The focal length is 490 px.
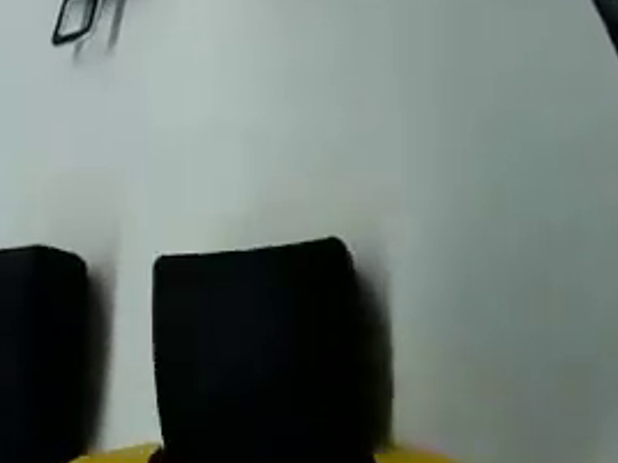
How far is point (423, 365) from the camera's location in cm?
13.3

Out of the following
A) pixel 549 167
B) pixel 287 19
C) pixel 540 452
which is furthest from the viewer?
pixel 287 19

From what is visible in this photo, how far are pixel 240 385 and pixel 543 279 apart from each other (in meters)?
0.092

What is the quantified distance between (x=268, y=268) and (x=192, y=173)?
0.063m

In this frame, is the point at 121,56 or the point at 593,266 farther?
the point at 121,56

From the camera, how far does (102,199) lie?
162 mm

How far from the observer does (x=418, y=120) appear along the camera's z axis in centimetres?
15.5

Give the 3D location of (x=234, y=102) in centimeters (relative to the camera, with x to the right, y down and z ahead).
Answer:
(-2.6, -4.5, 16.6)

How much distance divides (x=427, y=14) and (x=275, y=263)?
116mm

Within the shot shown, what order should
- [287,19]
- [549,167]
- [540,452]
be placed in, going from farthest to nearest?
[287,19]
[549,167]
[540,452]

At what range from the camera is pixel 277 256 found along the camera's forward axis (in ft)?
0.368

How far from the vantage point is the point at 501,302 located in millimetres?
135

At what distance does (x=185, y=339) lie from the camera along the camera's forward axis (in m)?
0.109

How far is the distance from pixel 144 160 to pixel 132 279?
4.3cm

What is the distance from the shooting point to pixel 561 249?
136 mm

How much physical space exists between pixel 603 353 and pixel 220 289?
11.3 cm

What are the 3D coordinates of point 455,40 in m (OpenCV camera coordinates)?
(0.054, -0.068, 0.162)

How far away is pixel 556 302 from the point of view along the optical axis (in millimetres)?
132

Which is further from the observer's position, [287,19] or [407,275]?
[287,19]

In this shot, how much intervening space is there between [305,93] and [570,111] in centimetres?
9.3

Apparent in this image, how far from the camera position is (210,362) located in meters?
0.107

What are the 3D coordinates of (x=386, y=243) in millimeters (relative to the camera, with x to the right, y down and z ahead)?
(23, 4, 145)

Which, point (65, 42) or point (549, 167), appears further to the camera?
point (65, 42)
